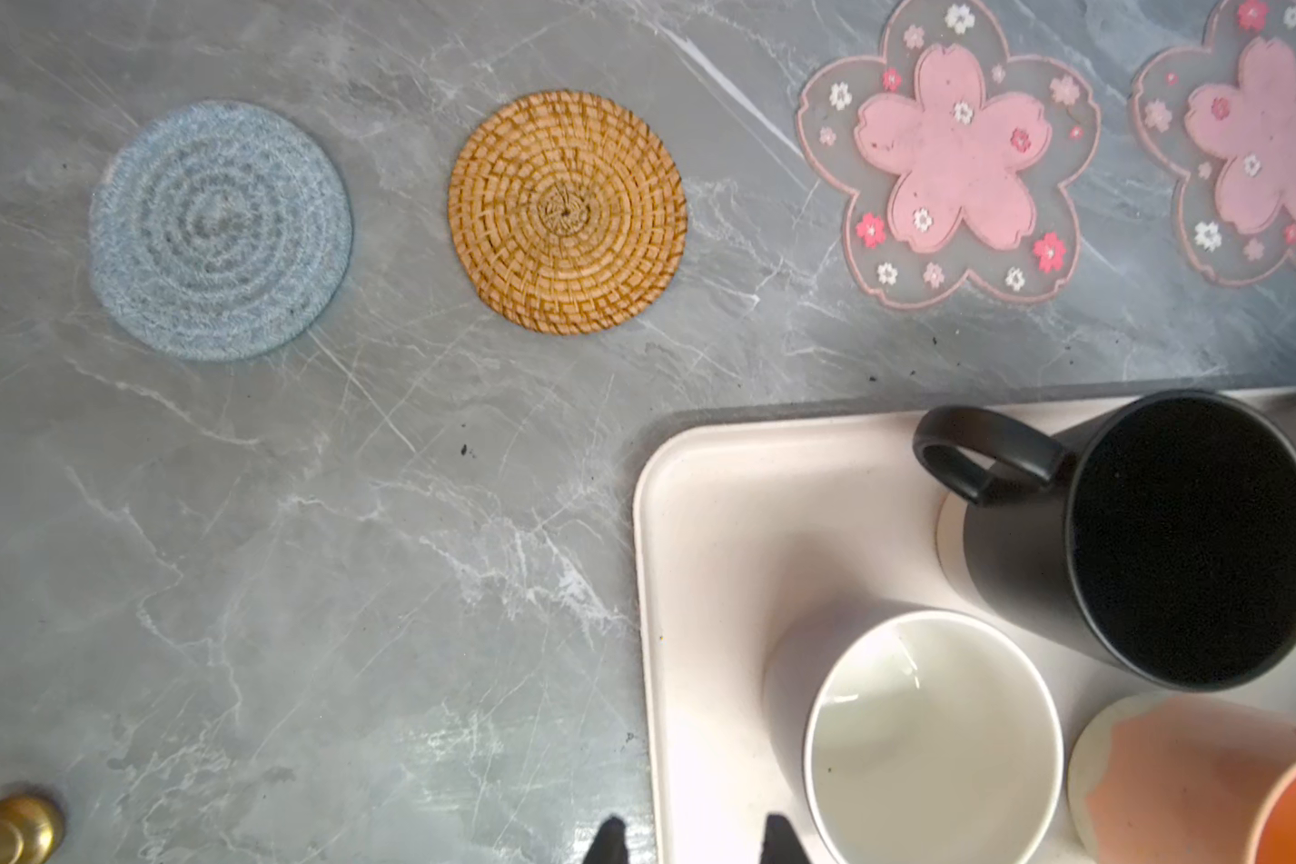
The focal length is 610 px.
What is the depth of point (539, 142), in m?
0.28
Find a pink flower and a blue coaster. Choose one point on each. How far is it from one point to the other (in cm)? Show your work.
Pink flower: at (956, 163), depth ≈ 30.2 cm
Blue coaster: at (218, 216), depth ≈ 26.4 cm
Difference in the image plane ≈ 33.8 cm
Depth difference = 30.2 − 26.4 = 3.8 cm
Distance = √(difference in the image plane² + depth difference²) = √(33.8² + 3.8²) = 34.0 cm
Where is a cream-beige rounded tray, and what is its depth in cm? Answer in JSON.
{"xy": [781, 516], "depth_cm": 28.2}
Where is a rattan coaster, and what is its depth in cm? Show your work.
Pixel: (568, 205)
Edge pixels: (550, 91), (584, 332)
Size in the image = √((584 − 550)² + (332 − 91)²) = 243 px
Actual size ≈ 10.7 cm
Depth = focal length × actual size ÷ size in the image = 610 × 10.7 ÷ 243 = 26.9 cm
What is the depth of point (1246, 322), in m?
0.31
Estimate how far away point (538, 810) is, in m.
0.27
